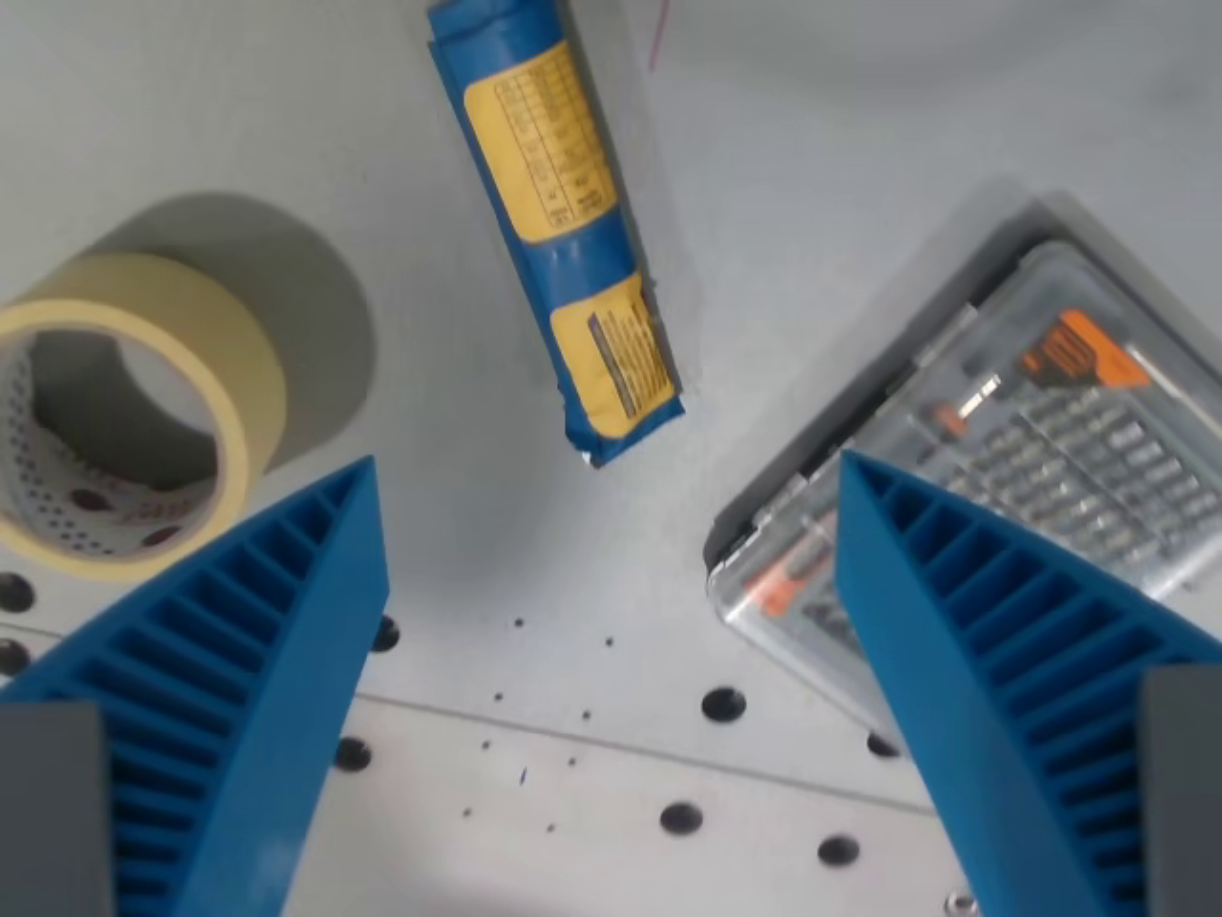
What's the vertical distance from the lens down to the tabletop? 375 mm
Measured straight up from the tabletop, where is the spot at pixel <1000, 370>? 19 mm
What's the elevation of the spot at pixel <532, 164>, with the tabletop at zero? 30 mm
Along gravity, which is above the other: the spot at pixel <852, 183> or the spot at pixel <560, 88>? the spot at pixel <560, 88>
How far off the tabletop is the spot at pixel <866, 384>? 0 mm
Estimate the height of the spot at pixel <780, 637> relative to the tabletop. 20 mm
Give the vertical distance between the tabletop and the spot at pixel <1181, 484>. 19 mm
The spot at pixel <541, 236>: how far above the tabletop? 28 mm
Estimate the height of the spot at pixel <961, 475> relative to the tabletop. 19 mm
